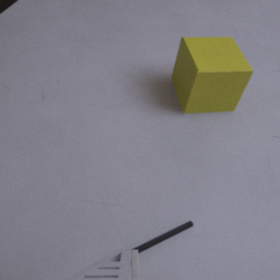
Measured from the camera, the point at (204, 54) is 7.7 inches away.
Between the point at (71, 208) and the cube at (210, 75), the nearer to the camera turns out to be the point at (71, 208).
A straight line from the point at (177, 185) to the cube at (210, 75) would be 2.6 inches long.
From the lens, the point at (184, 243) is about 6.0 inches away.
